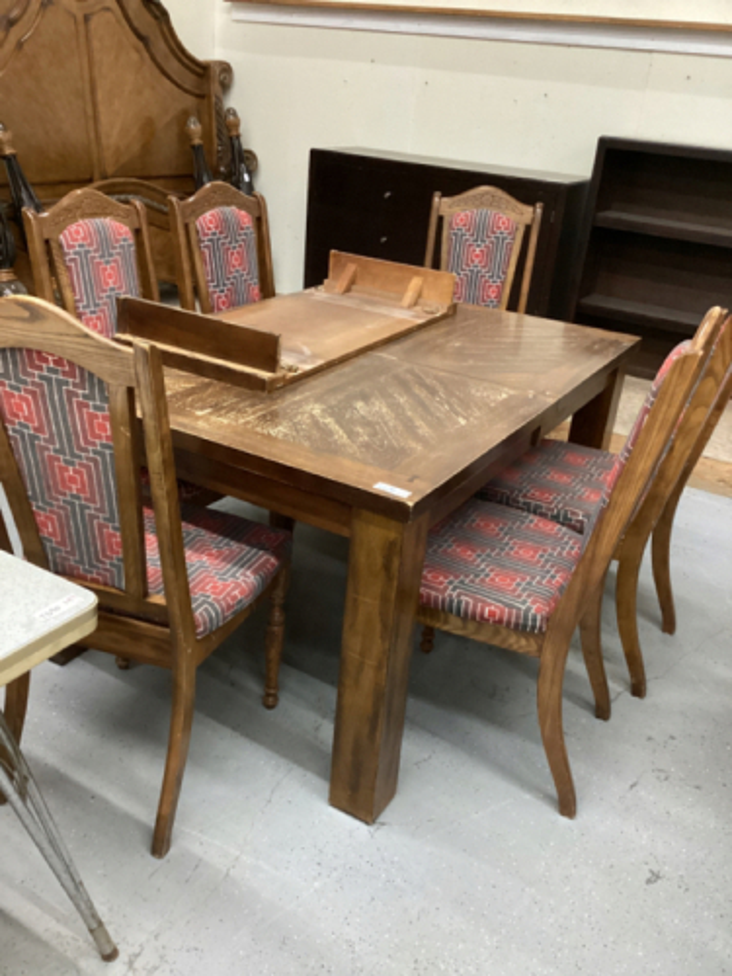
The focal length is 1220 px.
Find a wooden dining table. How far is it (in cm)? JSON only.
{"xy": [391, 475], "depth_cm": 284.9}
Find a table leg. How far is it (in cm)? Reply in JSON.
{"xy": [373, 660], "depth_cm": 292.3}
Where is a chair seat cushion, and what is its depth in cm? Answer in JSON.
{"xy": [498, 567], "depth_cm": 315.1}
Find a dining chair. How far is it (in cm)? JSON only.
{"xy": [98, 270], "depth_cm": 381.1}
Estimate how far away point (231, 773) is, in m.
3.185
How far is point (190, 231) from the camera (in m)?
4.071
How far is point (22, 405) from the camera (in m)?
2.712
